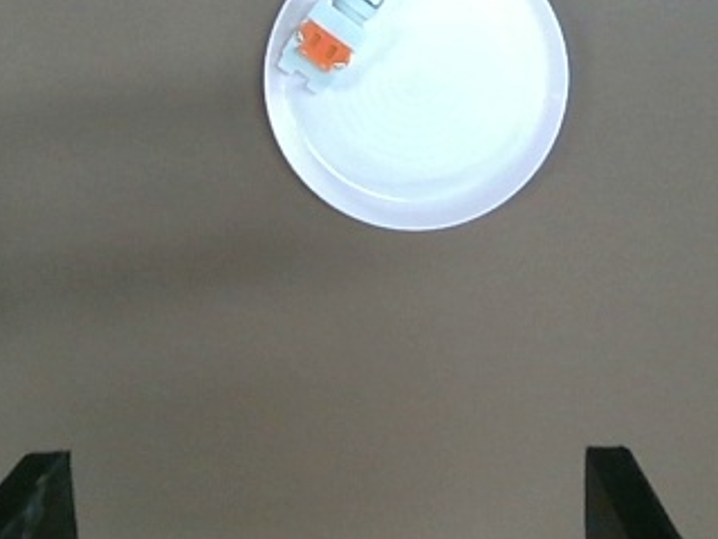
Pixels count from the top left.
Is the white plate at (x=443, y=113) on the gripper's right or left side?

Right, judging by the image.

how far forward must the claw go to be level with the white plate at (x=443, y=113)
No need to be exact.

It's 15 inches.

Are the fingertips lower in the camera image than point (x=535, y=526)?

No.

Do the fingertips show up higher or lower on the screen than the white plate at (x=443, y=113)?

The fingertips are lower in the frame.

